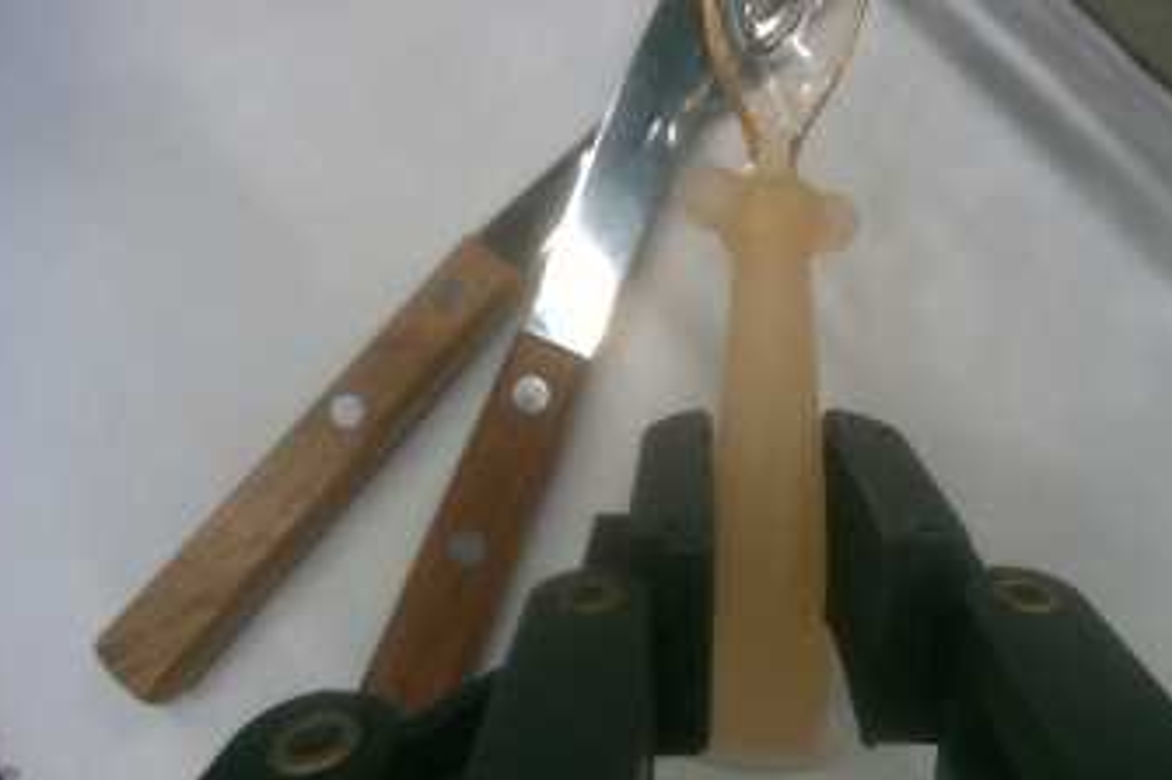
Work out how long the knife at (211, 585) is. No need to be exact. Spell it out.
=> one hundred twelve millimetres
open gripper how much for the knife at (211, 585)? No need to be exact. Spell it out.
=> fourteen millimetres
Range to the pale translucent spoon at (778, 43)? No need to be exact. Spell it out.
=> one hundred twenty-eight millimetres
